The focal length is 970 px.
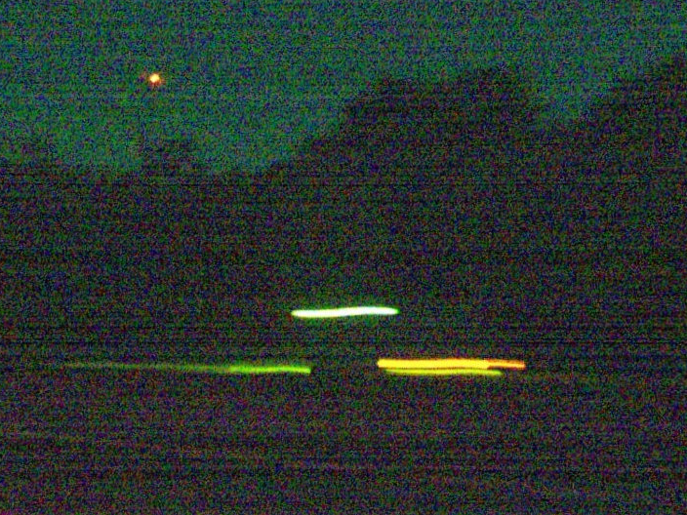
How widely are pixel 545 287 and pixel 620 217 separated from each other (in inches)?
188

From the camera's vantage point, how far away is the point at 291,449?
37.8 ft

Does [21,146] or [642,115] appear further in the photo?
[21,146]

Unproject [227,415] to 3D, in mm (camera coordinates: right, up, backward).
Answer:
(-1566, -2055, -12922)

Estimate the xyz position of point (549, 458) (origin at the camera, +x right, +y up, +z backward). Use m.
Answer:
(2.07, -1.98, -9.82)

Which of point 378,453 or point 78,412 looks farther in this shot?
point 78,412

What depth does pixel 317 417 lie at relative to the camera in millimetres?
11931

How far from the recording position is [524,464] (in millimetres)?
9902

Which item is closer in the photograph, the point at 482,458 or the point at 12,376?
the point at 482,458

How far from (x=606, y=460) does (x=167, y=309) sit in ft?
193

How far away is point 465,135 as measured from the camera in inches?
2996

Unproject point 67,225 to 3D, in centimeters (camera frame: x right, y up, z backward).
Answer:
(-1960, 215, -6842)

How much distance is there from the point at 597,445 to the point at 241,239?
66.8m

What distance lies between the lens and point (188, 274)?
73.0 metres

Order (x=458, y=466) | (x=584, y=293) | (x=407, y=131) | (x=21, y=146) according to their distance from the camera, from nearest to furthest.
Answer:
(x=458, y=466) → (x=584, y=293) → (x=21, y=146) → (x=407, y=131)

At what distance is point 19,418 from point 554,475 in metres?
9.55

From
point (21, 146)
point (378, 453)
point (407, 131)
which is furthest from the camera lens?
point (407, 131)

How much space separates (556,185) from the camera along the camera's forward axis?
172 feet

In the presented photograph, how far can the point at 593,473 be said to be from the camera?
9308 mm

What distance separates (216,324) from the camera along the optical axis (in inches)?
2403

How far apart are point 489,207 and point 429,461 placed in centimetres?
5519

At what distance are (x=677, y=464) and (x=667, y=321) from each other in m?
39.3

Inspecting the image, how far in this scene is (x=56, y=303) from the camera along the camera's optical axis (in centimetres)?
6800
